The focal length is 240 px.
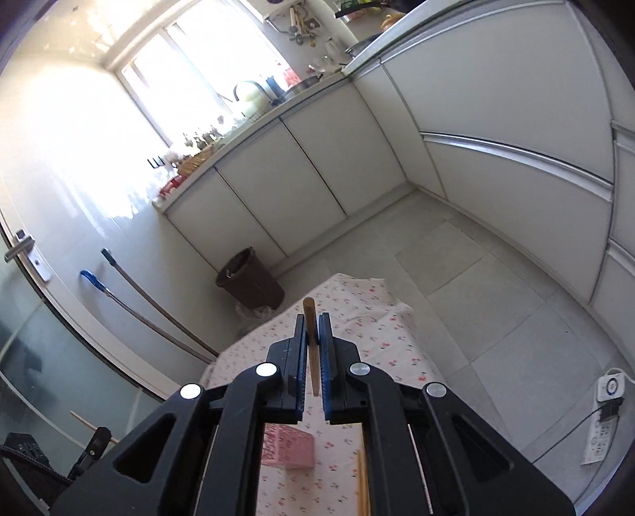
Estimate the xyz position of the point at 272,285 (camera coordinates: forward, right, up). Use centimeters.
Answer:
(121.9, -20.8, -11.7)

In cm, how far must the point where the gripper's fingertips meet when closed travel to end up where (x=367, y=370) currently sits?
5.4

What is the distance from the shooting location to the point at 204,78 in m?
1.31

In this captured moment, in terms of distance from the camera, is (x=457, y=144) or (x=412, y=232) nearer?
(x=457, y=144)

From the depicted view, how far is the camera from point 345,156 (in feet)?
3.75

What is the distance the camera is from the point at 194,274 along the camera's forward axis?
3.869ft

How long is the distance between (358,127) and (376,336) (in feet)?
3.35

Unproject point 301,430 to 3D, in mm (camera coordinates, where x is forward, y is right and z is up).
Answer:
(351, -21, -292)

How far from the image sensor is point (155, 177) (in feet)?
4.06

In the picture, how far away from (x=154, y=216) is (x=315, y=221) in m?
0.88

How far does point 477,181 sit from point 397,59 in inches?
17.78

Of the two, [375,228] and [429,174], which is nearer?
[429,174]

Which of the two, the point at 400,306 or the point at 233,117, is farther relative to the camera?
the point at 233,117

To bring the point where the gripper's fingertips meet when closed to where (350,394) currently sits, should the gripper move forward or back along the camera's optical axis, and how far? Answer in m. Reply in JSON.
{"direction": "back", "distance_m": 0.057}

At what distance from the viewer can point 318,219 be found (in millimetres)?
1304

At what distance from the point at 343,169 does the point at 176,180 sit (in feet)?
3.05

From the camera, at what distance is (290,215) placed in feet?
4.17

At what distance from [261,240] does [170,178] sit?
0.68m

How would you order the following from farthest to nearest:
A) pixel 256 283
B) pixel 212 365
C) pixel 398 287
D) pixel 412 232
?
pixel 256 283, pixel 412 232, pixel 398 287, pixel 212 365

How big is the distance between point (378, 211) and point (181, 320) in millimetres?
1150

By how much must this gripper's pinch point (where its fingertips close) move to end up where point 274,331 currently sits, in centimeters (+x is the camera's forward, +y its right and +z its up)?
(52.2, -10.8, -15.4)

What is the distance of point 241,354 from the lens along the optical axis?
658 mm

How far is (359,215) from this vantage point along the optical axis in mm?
1325

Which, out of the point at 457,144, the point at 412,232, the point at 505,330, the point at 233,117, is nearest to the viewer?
the point at 505,330

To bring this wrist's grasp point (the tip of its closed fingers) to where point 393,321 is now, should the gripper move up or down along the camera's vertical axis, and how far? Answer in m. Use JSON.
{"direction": "down", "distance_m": 0.083}

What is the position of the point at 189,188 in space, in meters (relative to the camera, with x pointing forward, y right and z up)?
(1.123, -0.649, 0.385)

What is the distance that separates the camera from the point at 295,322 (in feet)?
2.08
